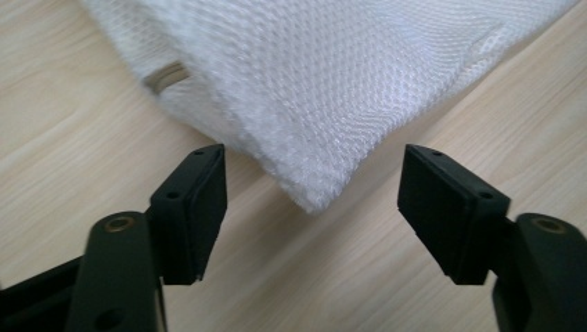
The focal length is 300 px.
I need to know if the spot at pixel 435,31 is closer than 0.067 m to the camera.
no

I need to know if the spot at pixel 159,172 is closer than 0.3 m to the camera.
yes

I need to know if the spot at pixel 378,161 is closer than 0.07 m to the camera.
no

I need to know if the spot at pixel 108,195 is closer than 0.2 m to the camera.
yes

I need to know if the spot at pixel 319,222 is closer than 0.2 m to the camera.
yes

